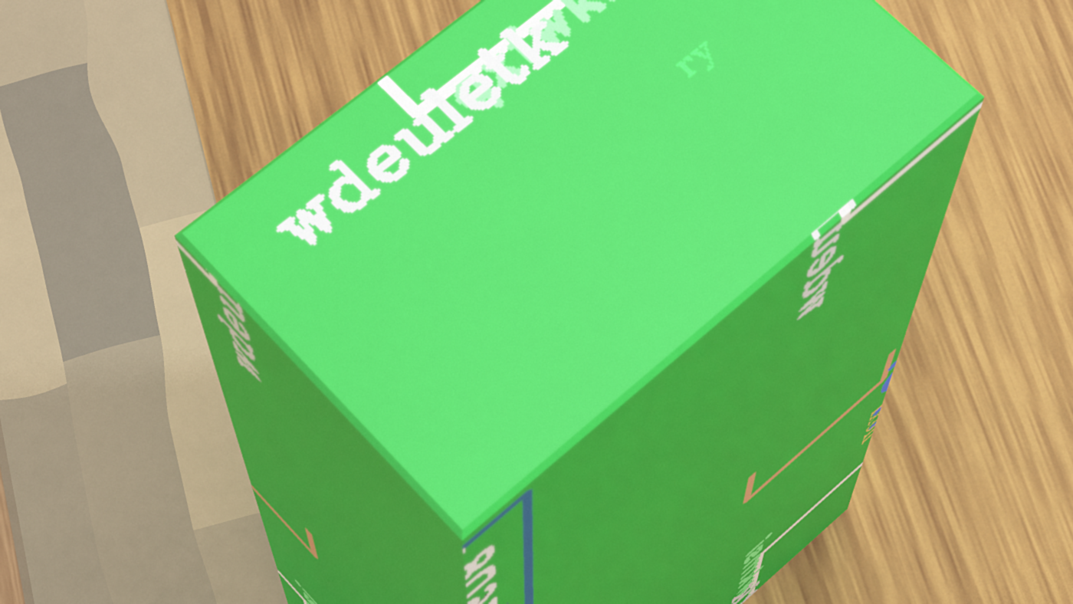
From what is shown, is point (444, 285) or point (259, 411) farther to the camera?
point (259, 411)

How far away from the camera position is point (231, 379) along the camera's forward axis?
0.346 meters

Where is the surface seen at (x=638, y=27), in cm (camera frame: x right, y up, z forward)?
(1.4, 3.7, 32.4)

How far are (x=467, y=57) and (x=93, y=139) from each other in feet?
0.645

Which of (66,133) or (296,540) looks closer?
(296,540)

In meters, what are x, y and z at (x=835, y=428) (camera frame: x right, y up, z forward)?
(0.050, -0.021, 0.402)

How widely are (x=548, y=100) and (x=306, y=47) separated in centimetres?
19.8

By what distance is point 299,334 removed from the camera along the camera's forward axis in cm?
30.5

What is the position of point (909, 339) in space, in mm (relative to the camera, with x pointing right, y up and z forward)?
(75, -7, 480)

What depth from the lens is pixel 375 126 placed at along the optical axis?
12.50 inches

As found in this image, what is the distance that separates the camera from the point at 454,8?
1.683ft

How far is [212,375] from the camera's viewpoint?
477mm

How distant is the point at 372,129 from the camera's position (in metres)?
0.317

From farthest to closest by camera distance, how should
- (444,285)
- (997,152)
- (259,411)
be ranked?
(997,152)
(259,411)
(444,285)

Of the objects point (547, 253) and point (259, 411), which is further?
point (259, 411)

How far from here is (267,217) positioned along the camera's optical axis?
0.312m

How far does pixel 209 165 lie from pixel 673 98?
19.8 cm

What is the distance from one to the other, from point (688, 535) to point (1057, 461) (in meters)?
0.117

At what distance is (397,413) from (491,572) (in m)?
0.028

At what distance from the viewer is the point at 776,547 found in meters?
0.440

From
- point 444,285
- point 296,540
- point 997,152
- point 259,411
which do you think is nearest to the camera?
point 444,285

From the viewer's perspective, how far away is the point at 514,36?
1.060 feet

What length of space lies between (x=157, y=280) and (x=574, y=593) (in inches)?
6.40
